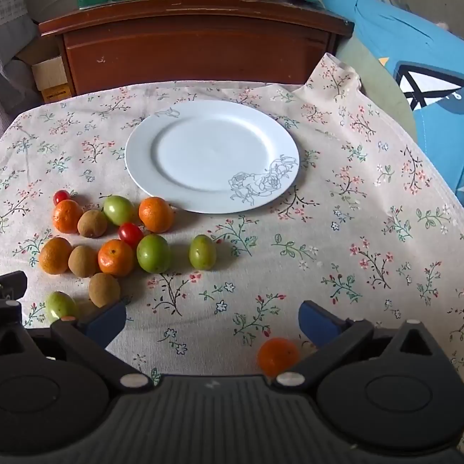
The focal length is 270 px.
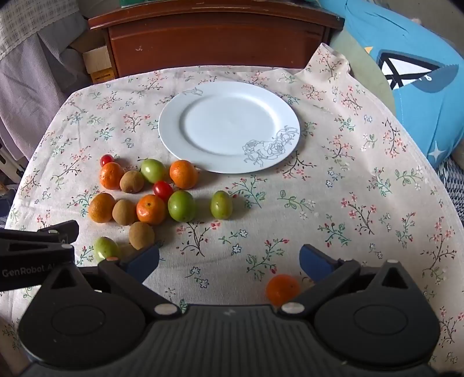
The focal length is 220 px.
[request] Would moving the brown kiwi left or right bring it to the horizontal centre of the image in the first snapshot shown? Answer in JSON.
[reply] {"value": "right"}
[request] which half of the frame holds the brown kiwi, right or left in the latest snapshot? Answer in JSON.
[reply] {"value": "left"}
